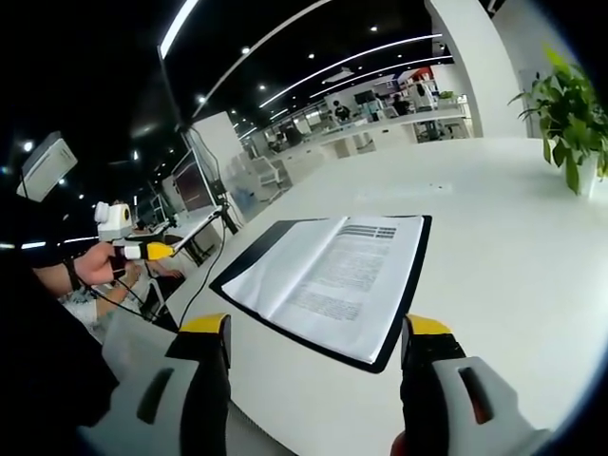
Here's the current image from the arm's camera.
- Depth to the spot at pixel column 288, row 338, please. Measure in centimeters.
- Maybe 26.4 centimeters.
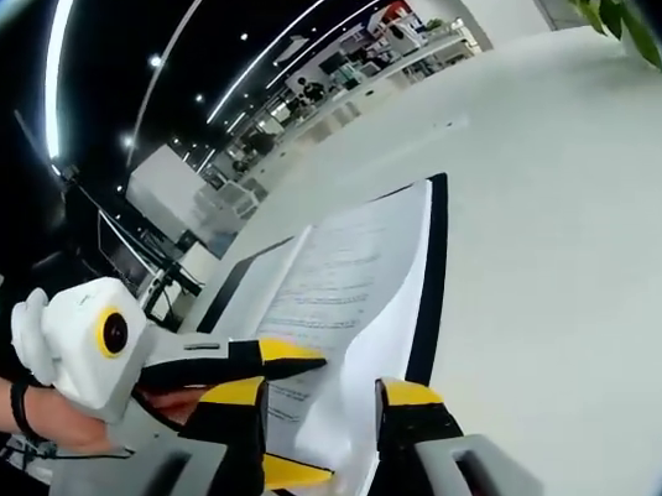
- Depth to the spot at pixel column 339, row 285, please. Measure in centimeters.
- Maybe 23.4 centimeters.
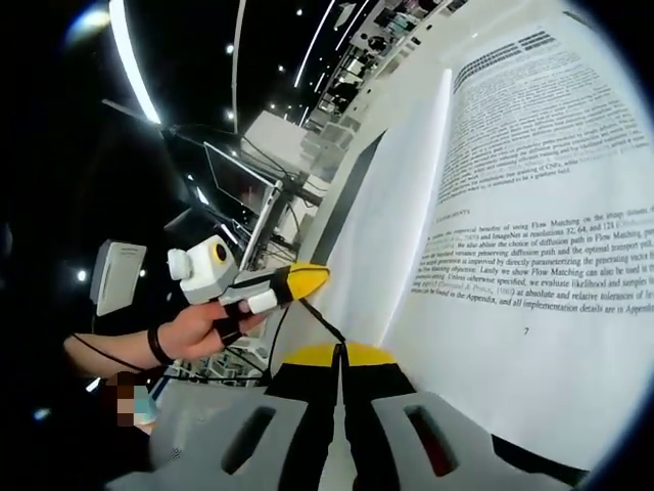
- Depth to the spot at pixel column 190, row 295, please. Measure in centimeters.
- Maybe 21.0 centimeters.
